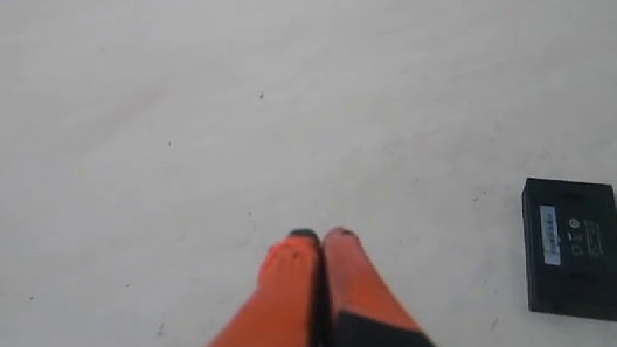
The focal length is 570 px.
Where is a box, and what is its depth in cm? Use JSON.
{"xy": [576, 245], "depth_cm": 35.2}
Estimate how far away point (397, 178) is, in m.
0.423
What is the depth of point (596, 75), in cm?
46.7
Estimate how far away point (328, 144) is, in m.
0.449
